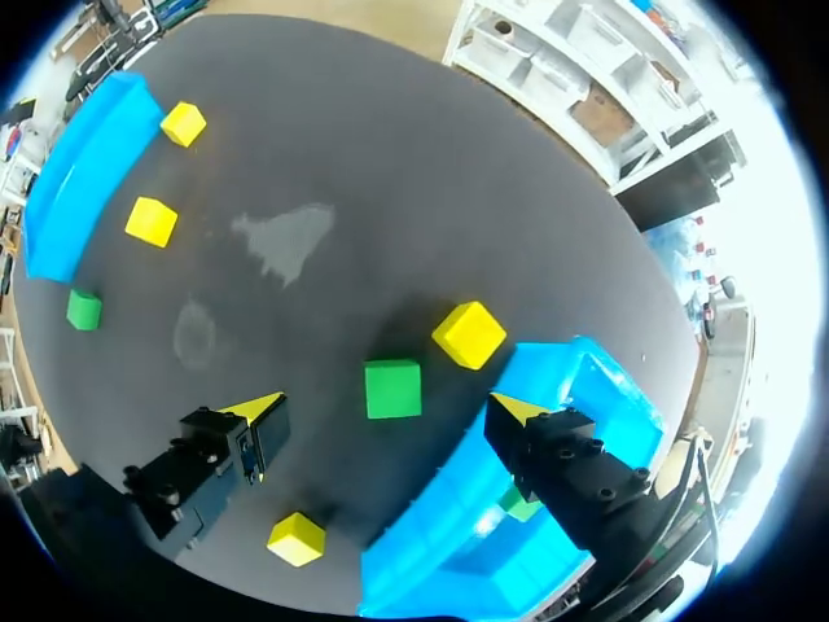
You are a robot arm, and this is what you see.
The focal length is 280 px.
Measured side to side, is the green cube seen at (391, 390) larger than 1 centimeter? Yes.
